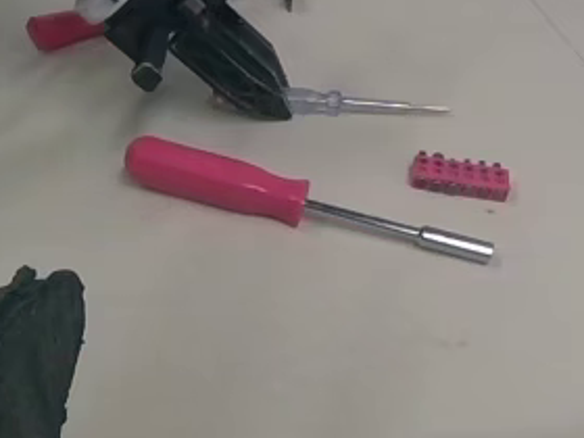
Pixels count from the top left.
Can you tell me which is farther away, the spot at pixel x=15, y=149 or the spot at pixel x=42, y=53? The spot at pixel x=42, y=53.
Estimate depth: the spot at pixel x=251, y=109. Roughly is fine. 419 millimetres.
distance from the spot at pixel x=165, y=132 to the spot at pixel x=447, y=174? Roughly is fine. 137 millimetres.
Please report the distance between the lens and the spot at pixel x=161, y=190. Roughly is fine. 371 millimetres.
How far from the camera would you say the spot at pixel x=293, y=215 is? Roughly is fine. 361 millimetres.
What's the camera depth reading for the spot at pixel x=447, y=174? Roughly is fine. 391 millimetres.
